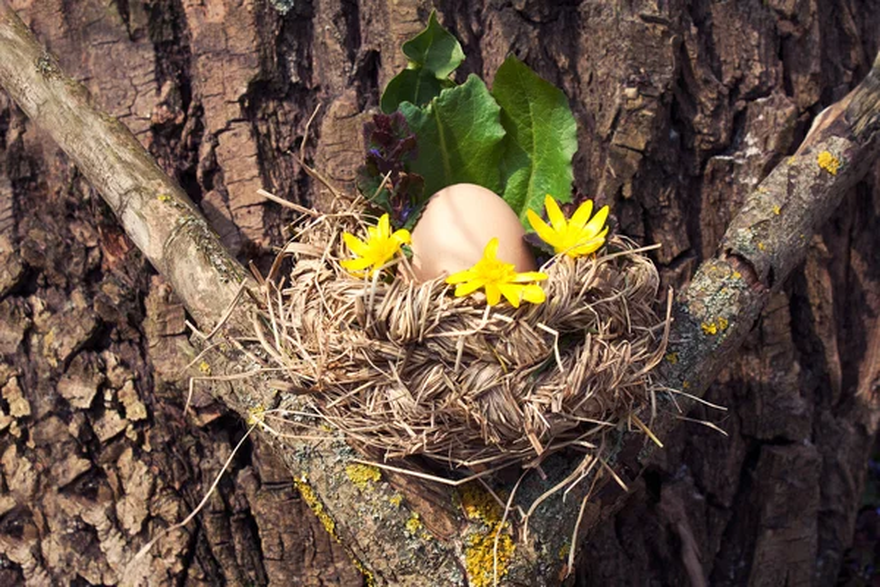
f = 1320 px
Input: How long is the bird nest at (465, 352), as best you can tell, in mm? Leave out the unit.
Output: 150
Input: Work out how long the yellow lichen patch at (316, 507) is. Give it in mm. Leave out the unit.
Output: 31
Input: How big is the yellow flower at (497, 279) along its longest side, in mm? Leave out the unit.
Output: 36
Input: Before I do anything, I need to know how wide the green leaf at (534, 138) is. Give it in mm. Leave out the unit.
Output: 31
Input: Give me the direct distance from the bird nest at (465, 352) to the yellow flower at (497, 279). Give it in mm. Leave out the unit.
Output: 31
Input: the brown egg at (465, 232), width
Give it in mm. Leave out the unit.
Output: 44
